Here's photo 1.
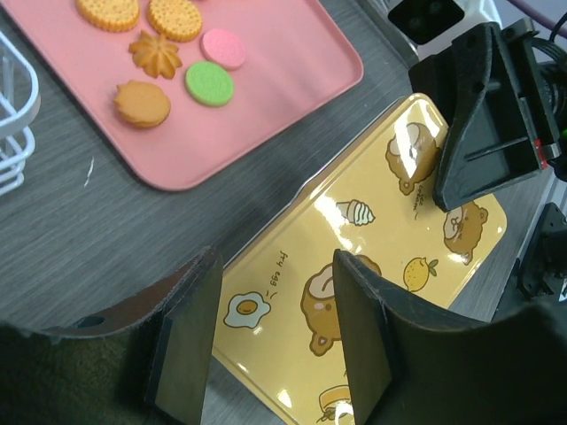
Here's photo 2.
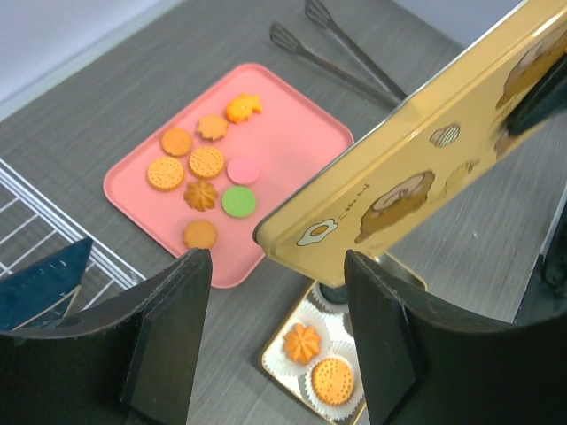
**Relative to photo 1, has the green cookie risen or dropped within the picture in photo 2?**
Dropped.

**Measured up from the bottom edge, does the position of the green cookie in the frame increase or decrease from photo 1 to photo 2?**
Decrease.

